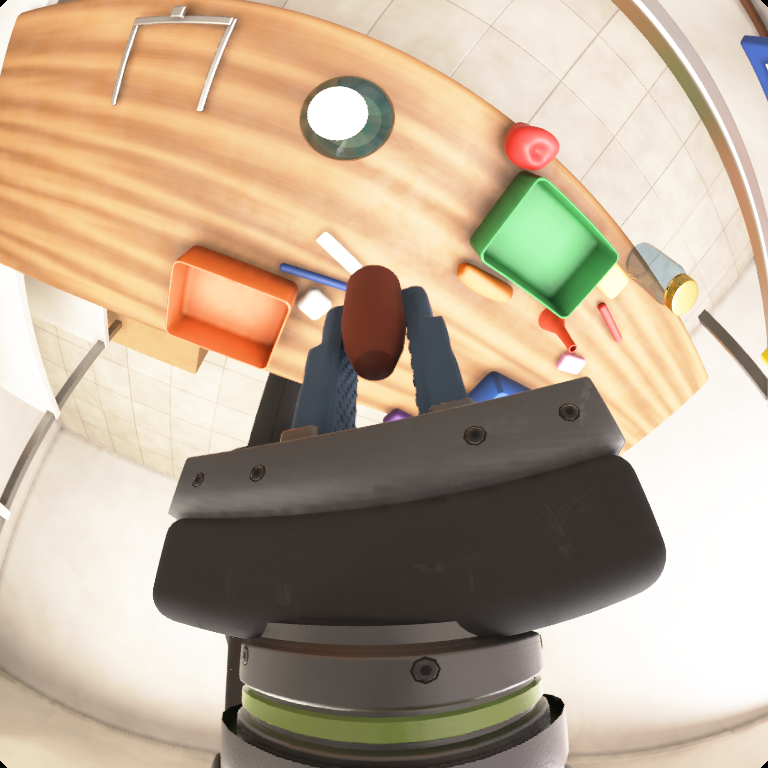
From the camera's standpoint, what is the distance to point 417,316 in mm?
121

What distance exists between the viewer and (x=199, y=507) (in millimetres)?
68

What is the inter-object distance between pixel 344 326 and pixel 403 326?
0.072ft

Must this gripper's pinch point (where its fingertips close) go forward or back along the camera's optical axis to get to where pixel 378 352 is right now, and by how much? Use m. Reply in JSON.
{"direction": "back", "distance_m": 0.045}

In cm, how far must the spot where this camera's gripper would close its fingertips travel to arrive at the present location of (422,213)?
25.3

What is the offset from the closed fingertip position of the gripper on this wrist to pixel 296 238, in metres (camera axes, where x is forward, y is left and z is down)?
(0.203, 0.103, -0.142)

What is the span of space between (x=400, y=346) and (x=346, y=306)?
29mm

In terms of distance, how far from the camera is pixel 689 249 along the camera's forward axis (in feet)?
3.296

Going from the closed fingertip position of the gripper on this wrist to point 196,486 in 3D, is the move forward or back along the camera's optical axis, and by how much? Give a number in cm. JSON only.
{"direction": "back", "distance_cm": 7.8}

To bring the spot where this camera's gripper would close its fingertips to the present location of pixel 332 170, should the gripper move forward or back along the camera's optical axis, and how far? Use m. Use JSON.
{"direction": "forward", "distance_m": 0.148}

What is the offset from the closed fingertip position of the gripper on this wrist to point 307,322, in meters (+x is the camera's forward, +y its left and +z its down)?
(0.289, 0.105, -0.053)

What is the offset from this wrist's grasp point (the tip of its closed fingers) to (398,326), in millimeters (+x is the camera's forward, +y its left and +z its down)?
(-36, -7, 13)

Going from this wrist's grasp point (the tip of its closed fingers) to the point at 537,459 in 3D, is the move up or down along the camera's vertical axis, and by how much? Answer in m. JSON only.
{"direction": "down", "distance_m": 0.047}

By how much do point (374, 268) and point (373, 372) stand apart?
2.24 inches

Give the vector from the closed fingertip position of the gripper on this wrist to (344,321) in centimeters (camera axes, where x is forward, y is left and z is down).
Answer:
(-3.1, 1.3, 1.0)

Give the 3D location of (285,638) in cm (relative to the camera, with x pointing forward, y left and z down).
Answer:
(4.0, 1.6, 4.1)

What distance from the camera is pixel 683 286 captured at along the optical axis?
0.269 meters

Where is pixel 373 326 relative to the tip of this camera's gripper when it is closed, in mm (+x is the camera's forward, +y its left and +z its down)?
(-42, 1, 14)

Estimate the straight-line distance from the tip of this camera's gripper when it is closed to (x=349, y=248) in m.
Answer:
0.255

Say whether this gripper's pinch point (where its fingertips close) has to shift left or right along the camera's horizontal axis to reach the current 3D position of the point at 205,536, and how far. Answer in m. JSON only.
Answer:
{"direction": "left", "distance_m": 0.039}
